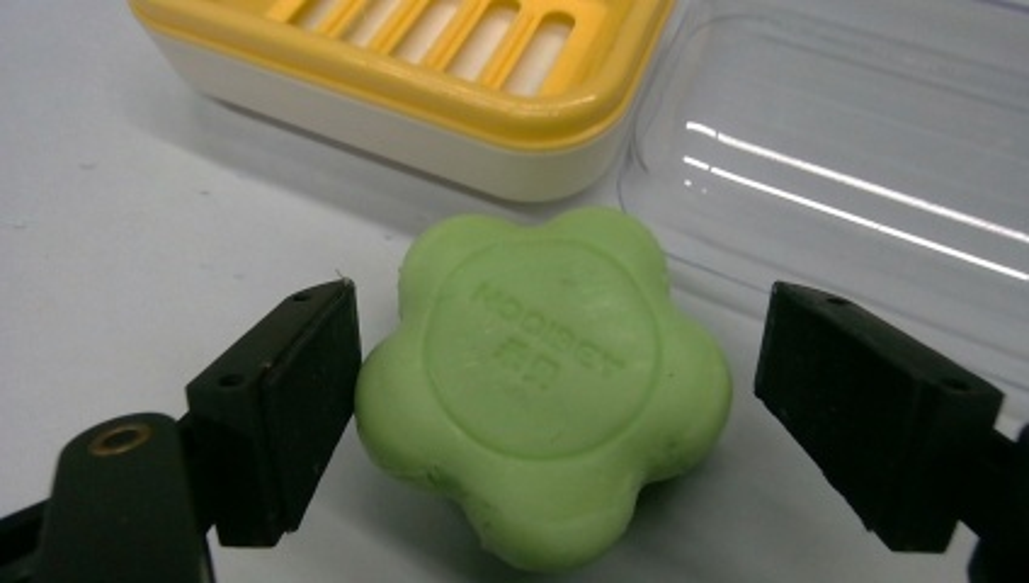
On the screen, to get to the yellow soap dish near (413, 74), which vertical direction does the green flower-shaped soap near (547, 375) need to take?
Options: down | up
up
Is the green flower-shaped soap near (547, 375) too wide for a parallel gripper with a 8 centimeters stroke?
Options: Yes | No
No
